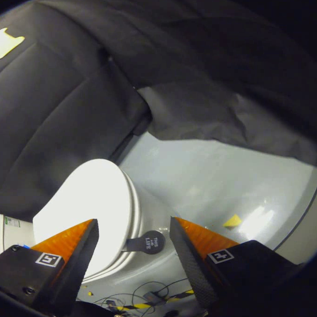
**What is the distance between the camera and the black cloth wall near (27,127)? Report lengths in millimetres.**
466 mm

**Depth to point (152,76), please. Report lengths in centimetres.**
60.4 cm

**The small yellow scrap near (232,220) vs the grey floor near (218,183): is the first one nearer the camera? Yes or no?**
Yes

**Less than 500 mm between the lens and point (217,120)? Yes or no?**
No

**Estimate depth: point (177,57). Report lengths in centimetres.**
44.0 cm

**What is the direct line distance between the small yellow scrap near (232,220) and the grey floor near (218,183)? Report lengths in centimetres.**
20.4 cm

